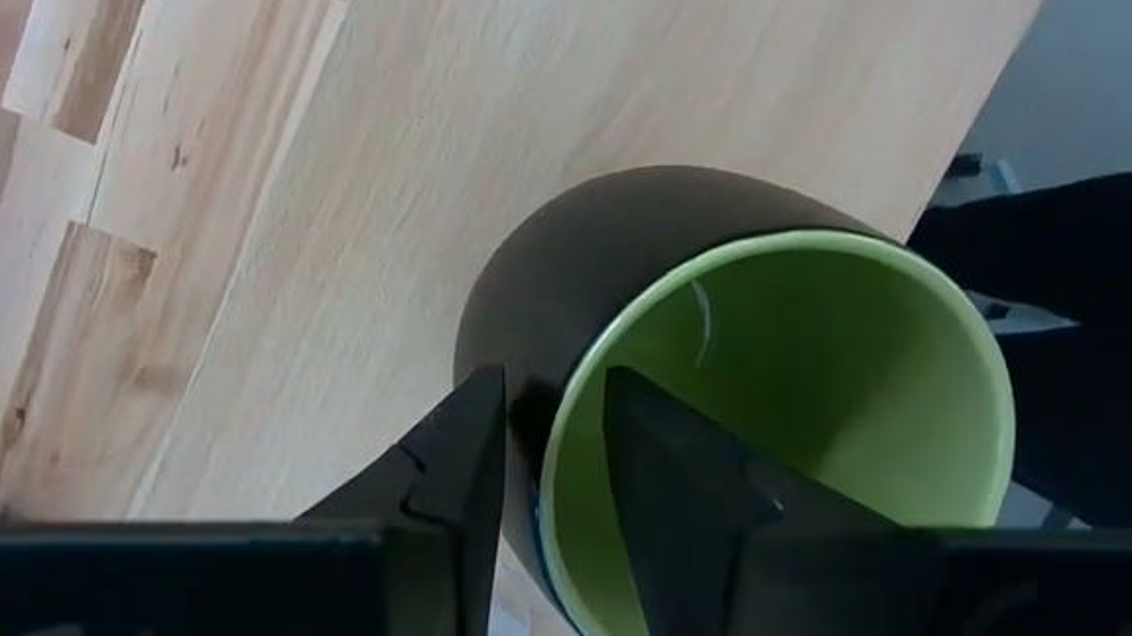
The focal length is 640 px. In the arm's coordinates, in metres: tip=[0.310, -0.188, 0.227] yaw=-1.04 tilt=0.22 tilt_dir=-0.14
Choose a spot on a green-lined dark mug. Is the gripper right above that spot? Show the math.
Green-lined dark mug: at (684, 272)
Going straight down, the gripper lands at: (498, 296)
Gap right in the image ≈ 0.013 m
Gap up in the image ≈ 0.025 m
Image right, in the arm's axes = (cos(yaw), sin(yaw)) = (cos(-1.04), sin(-1.04)) = (0.506, -0.862)
Image up, in the arm's axes = (-sin(yaw), cos(yaw)) = (0.862, 0.506)
Move = gap right * image right + gap up * image up = 0.013 * (0.506, -0.862) + 0.025 * (0.862, 0.506) = (0.028, 0.001) m
Goal = tip + move = (0.310, -0.188) + (0.028, 0.001) = (0.338, -0.187) m
Distance to move = sqrt(0.028^2 + 0.001^2) = 0.028 m
Lined up (within 0.02 m)? 0.028 >= 0.02, so no
